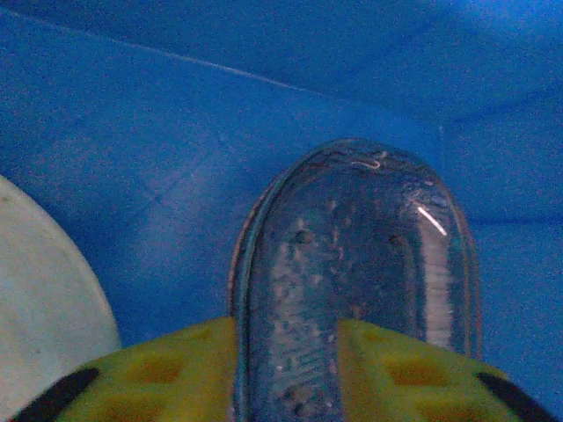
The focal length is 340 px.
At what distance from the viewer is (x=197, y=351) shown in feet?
0.23

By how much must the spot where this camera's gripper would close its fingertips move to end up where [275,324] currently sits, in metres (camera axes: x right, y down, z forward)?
(-0.004, 0.012, 0.046)

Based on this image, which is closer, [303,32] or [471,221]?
[303,32]

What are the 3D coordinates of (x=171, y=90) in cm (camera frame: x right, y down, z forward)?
(-4.2, -4.5, 12.9)

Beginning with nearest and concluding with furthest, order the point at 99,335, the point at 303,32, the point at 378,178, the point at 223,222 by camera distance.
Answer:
the point at 99,335
the point at 303,32
the point at 223,222
the point at 378,178

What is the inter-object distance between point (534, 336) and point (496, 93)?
4.57 inches

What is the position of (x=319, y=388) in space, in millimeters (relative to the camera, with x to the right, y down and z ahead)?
(16, 76, 145)

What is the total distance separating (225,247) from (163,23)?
8.2 cm

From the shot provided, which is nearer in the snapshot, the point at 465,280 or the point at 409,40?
the point at 409,40

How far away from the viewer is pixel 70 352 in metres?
0.09

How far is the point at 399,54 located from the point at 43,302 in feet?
0.46

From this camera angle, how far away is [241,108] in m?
0.14

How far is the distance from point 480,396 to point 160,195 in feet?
0.36

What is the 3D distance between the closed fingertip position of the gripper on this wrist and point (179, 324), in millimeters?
53

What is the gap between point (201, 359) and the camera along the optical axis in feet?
0.22

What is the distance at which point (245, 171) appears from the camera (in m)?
0.14

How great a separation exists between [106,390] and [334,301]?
4.28 inches

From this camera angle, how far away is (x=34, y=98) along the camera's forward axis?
0.11 metres

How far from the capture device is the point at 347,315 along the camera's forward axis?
15.4 cm

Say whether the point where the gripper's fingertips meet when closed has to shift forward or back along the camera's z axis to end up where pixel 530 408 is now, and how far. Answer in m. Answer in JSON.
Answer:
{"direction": "back", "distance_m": 0.040}

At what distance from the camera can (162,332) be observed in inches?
4.89

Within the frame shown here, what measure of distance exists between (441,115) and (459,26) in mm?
78

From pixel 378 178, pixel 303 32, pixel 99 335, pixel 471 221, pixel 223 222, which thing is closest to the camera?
pixel 99 335

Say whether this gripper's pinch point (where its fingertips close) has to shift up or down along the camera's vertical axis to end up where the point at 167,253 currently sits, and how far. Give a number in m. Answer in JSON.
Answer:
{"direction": "up", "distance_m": 0.018}

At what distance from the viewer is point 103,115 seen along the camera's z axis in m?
0.12

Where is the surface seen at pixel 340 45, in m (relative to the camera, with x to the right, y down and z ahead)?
(0.022, -0.060, 0.123)
